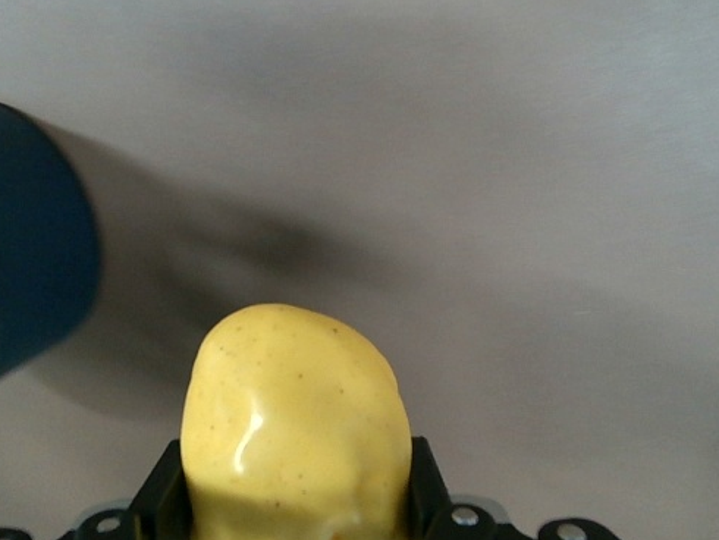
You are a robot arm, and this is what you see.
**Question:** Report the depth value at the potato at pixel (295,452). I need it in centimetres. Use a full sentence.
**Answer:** Measured from the camera, the potato at pixel (295,452) is 12.7cm away.

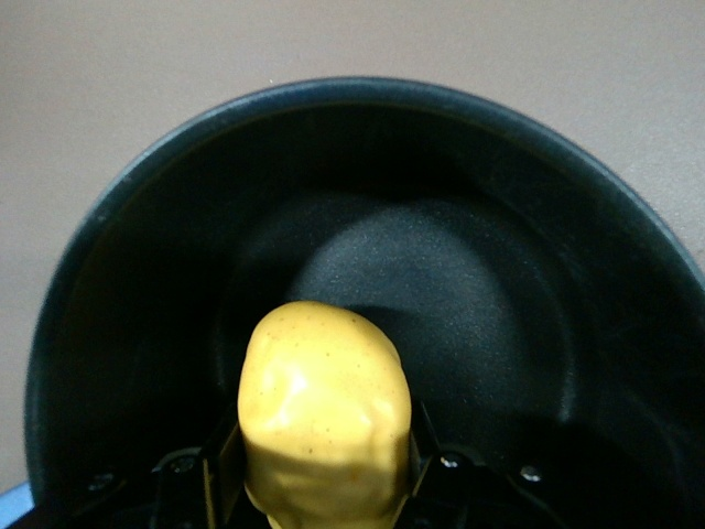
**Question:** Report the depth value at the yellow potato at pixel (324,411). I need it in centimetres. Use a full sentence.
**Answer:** Measured from the camera, the yellow potato at pixel (324,411) is 12.6cm away.

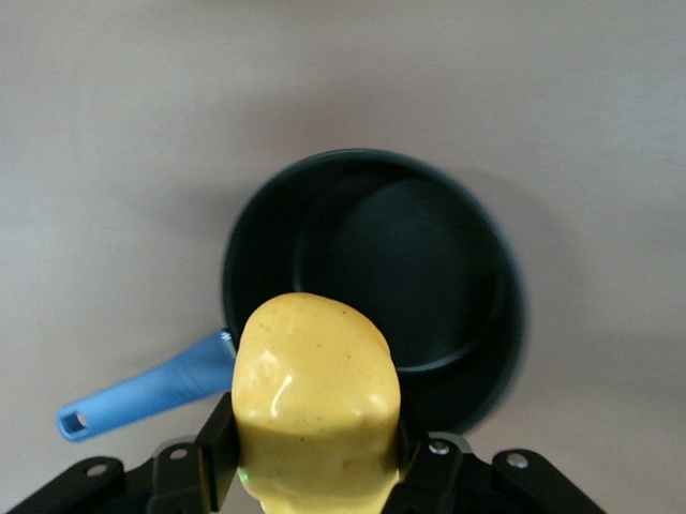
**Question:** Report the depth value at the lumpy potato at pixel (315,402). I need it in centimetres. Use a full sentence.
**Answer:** Measured from the camera, the lumpy potato at pixel (315,402) is 12.6cm away.

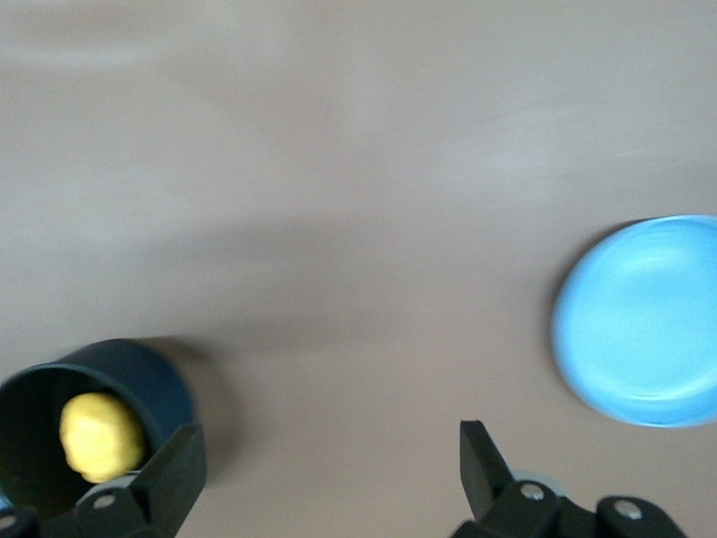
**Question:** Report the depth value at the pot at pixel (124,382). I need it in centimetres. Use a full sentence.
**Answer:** Measured from the camera, the pot at pixel (124,382) is 36.3cm away.

